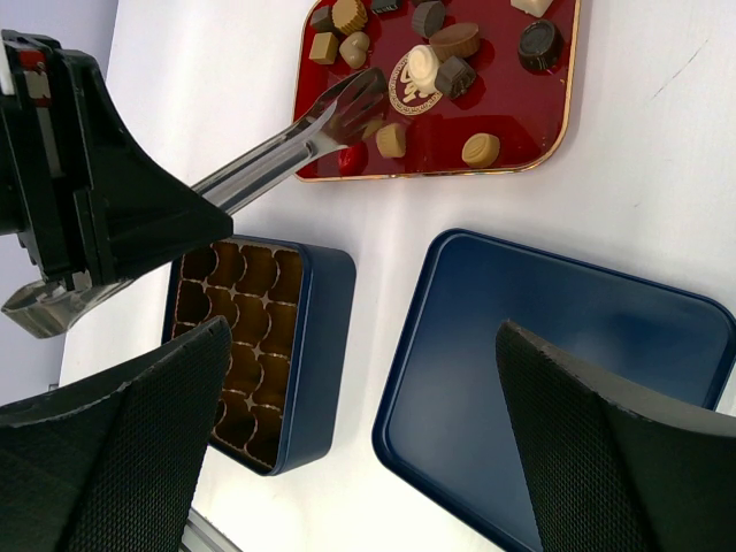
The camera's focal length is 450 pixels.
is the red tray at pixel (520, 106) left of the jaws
nope

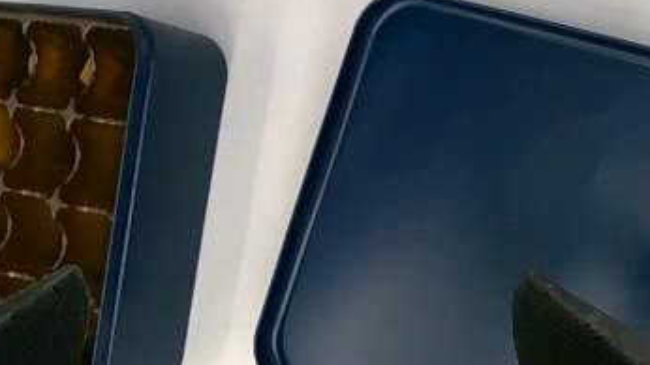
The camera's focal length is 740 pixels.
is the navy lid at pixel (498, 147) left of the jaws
nope

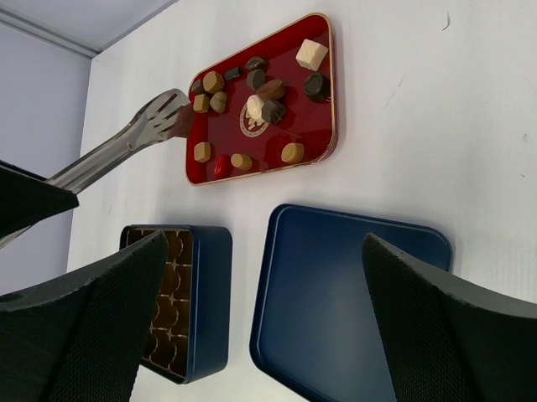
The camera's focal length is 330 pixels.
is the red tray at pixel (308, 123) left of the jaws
nope

